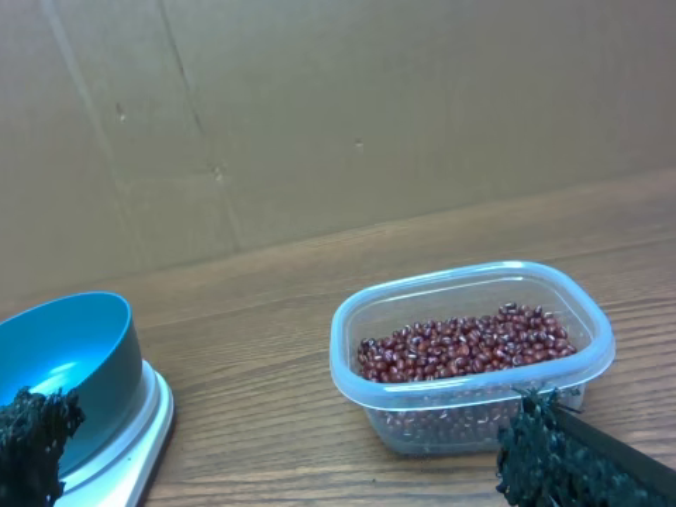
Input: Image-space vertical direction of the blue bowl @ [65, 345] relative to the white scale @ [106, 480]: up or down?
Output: up
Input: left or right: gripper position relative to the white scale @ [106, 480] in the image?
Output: right
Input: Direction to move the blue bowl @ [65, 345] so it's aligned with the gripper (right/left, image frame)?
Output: right
